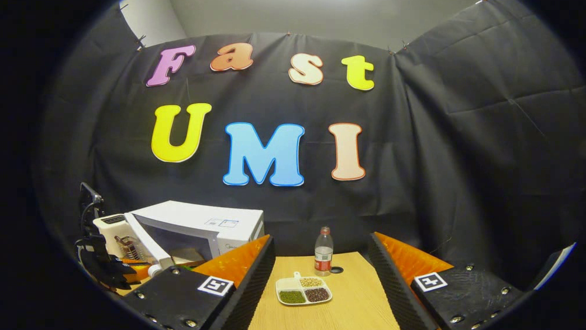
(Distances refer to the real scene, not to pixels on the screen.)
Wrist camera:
* **Euclidean the point at <300, 148>–the point at <373, 119>:** 41.4 cm.
* **the point at <196, 58> camera depth:** 78.9 cm.
* **the point at <373, 119> range from camera:** 85.3 cm.
* **the point at <296, 157> distance to camera:** 80.4 cm.
* **depth at the point at <277, 238>:** 75.4 cm.
